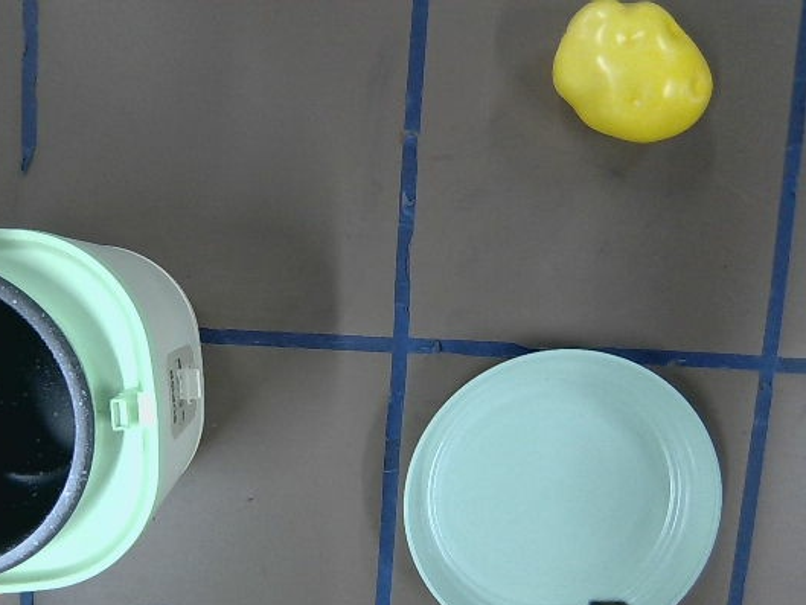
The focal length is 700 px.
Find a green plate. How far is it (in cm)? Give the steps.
Position in the image: (561, 491)
Edge pixels: (415, 559), (710, 439)
Apparent size = √((710 - 415)² + (559 - 439)²) = 318 px
Physical size ≈ 20.4 cm
Depth = focal length × physical size / apparent size = 700 × 20.4 / 318 = 44.9 cm
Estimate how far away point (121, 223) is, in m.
0.457
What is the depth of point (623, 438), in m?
0.461
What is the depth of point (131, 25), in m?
0.442
